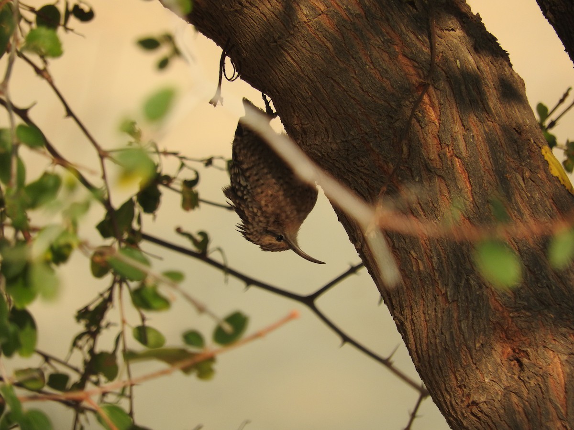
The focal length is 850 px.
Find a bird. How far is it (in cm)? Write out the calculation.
Pixel: (267, 192)
Endpoints: (244, 98), (306, 259)
Size in pixels = √((306 − 244)² + (259 − 98)²) = 173 px
Actual size ≈ 12.3 cm
Depth = focal length × actual size / size in pixels = 850 × 12.3 / 173 = 60.4 cm
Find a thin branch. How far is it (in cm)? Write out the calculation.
Pixel: (293, 297)
Endpoints: (144, 233), (424, 389)
Size in pixels = √((424 − 144)² + (389 − 233)²) = 321 px
Actual size ≈ 20.2 cm
Depth = focal length × actual size / size in pixels = 850 × 20.2 / 321 = 53.5 cm
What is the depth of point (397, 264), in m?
0.427
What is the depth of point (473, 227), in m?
0.414
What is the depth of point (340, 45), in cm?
42.7
